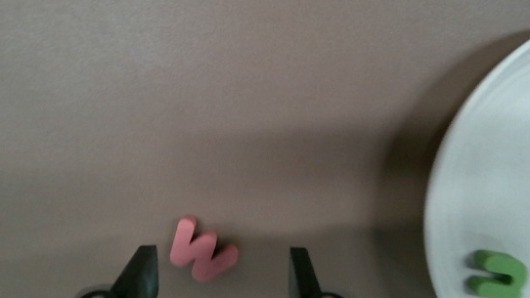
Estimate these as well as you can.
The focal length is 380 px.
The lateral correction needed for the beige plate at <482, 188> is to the right.
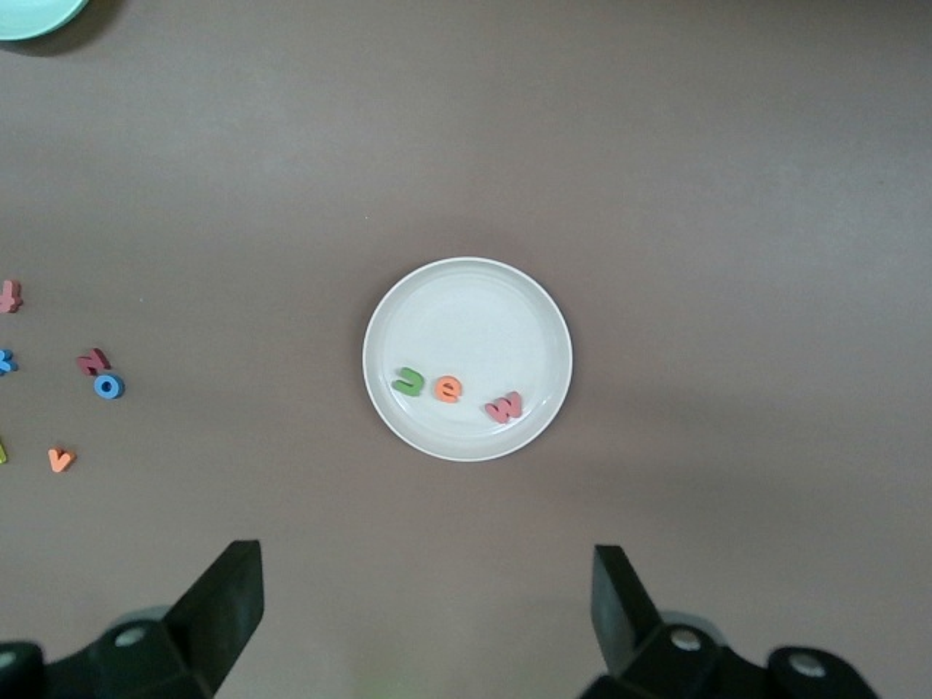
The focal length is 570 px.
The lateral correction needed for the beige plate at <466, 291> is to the right.
